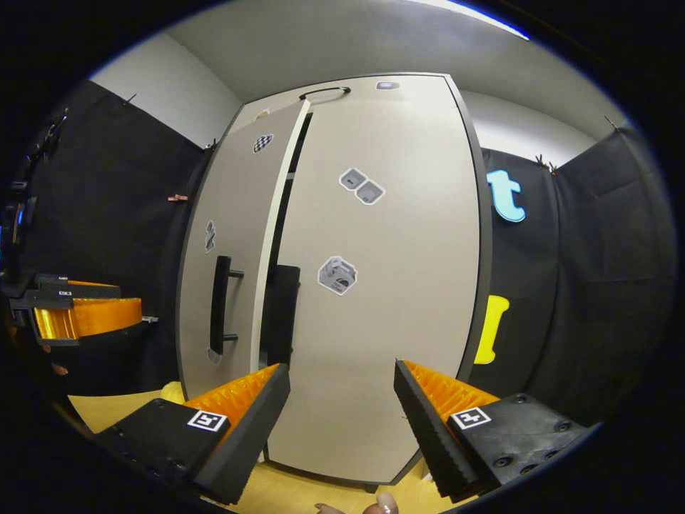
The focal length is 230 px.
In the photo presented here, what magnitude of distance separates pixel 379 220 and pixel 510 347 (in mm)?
842

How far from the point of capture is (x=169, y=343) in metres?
0.88

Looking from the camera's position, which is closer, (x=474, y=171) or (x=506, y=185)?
(x=474, y=171)

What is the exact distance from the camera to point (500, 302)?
2.291 ft

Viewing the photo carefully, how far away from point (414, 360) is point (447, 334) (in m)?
0.06

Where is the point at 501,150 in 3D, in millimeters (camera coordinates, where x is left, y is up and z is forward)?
(-808, 621, 826)

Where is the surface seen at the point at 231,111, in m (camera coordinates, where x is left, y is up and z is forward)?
(0.939, 1.434, 1.396)

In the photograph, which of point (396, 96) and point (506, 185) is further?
point (506, 185)

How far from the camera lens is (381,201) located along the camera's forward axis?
0.30 meters

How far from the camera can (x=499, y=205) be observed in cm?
75.4

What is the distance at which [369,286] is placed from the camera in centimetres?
28.6

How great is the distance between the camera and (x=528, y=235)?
70.1 centimetres

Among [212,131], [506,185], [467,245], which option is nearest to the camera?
[467,245]

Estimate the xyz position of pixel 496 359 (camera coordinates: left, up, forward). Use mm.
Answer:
(-608, -449, 657)

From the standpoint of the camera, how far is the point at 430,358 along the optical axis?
247 mm

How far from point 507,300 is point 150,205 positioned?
1700mm

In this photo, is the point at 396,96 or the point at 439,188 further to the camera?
the point at 396,96

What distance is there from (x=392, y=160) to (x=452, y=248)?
0.17 meters

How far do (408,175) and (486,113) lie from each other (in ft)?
4.25

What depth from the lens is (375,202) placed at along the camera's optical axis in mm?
303

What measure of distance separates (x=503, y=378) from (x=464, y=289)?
2.665 ft

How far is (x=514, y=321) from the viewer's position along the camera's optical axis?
0.67 m

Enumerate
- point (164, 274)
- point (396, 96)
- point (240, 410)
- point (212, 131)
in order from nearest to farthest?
1. point (240, 410)
2. point (396, 96)
3. point (164, 274)
4. point (212, 131)
